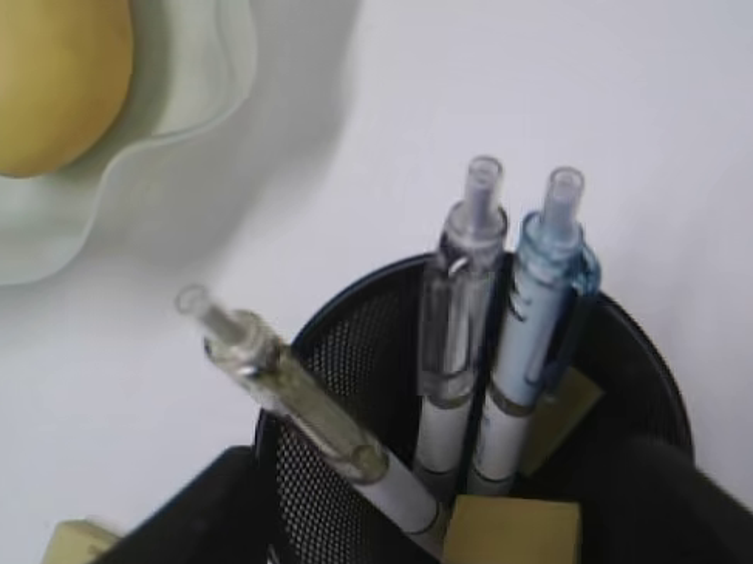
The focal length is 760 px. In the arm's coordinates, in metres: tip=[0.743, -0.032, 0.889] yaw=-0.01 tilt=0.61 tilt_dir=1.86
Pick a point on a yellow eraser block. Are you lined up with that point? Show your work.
Yellow eraser block: pixel (79, 541)
Where the gripper would land if lowered vertically: (496, 485)
Offset right in the picture ≈ -0.140 m
Offset up in the picture ≈ -0.017 m
Picture right, in the arm's axes = (cos(yaw), sin(yaw)) = (cos(-0.01), sin(-0.01)) = (1.000, -0.010)
Picture up, in the arm's axes = (-sin(yaw), cos(yaw)) = (0.010, 1.000)
Move = offset right · picture right + offset up · picture up = -0.140 · (1.000, -0.010) + (-0.017) · (0.010, 1.000) = (-0.140, -0.016) m
Goal = tip + move = (0.743, -0.032) + (-0.140, -0.016) = (0.603, -0.048) m
Distance to move = √((-0.140)² + (-0.016)²) = 0.141 m
Lined up (within 0.02 m)? 0.141 ≥ 0.02, so no
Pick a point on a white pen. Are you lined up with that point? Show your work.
White pen: pixel (557, 266)
Where the gripper would land if lowered vertically: (496, 485)
Offset right in the picture ≈ 0.020 m
Offset up in the picture ≈ 0.039 m
Picture right, in the arm's axes = (cos(yaw), sin(yaw)) = (cos(-0.01), sin(-0.01)) = (1.000, -0.010)
Picture up, in the arm's axes = (-sin(yaw), cos(yaw)) = (0.010, 1.000)
Move = offset right · picture right + offset up · picture up = 0.020 · (1.000, -0.010) + 0.039 · (0.010, 1.000) = (0.020, 0.039) m
Goal = tip + move = (0.743, -0.032) + (0.020, 0.039) = (0.763, 0.007) m
Distance to move = √(0.020² + 0.039²) = 0.044 m
Lined up (within 0.02 m)? 0.044 ≥ 0.02, so no
